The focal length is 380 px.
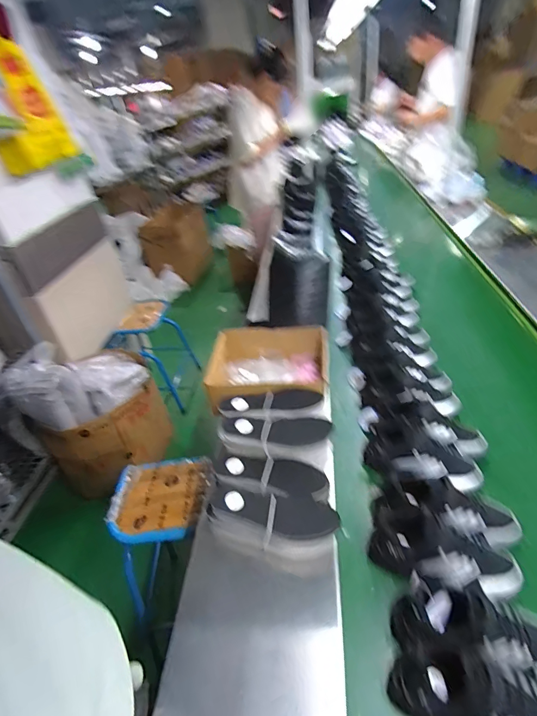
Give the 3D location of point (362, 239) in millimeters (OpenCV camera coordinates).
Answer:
(365, -457, 1492)

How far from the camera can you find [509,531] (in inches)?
22.64

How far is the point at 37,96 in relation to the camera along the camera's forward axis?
1.342 metres

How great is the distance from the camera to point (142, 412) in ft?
4.657

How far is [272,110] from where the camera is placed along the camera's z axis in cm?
220.4

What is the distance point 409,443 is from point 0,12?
2.047 metres

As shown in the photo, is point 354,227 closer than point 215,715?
No

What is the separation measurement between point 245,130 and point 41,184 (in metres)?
1.177

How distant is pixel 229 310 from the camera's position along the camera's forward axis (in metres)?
2.907

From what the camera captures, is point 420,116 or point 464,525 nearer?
point 464,525

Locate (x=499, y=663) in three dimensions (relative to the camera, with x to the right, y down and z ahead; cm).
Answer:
(26.8, 35.4, 43.5)

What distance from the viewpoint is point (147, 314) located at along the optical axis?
1.955 m

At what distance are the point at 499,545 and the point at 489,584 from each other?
6.5 cm

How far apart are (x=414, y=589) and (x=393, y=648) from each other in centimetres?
9.6

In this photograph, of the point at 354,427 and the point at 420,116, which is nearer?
the point at 354,427

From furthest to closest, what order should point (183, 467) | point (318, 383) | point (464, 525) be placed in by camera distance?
point (183, 467) > point (318, 383) > point (464, 525)

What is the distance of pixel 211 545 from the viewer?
620mm

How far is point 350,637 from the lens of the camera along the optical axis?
543 millimetres

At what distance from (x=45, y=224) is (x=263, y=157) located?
117.4 centimetres

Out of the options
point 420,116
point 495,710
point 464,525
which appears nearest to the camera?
point 495,710

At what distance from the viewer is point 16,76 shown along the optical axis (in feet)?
4.288

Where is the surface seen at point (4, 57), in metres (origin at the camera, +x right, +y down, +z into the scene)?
(-0.862, -0.978, 1.267)

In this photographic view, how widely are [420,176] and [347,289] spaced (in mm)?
1185
